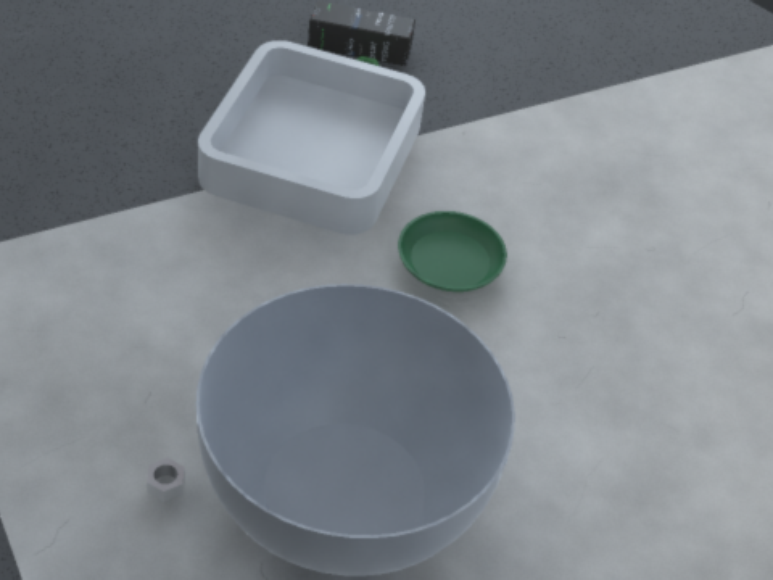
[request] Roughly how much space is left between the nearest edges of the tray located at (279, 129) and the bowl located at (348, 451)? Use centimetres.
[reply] 10.4
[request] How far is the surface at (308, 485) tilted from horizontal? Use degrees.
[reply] 0
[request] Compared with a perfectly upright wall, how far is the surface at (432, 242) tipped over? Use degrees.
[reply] 89
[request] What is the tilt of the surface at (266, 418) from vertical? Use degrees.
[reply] 43
